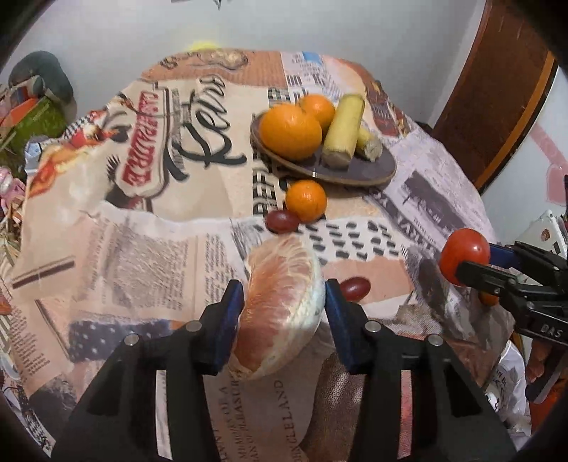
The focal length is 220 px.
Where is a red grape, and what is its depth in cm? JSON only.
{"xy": [282, 220], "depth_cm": 17.9}
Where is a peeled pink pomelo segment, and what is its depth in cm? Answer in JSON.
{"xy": [280, 309], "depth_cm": 9.8}
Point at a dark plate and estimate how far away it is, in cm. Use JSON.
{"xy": [373, 171], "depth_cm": 24.9}
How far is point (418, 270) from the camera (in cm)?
18.0
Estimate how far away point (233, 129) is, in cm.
27.2
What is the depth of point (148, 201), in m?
0.184
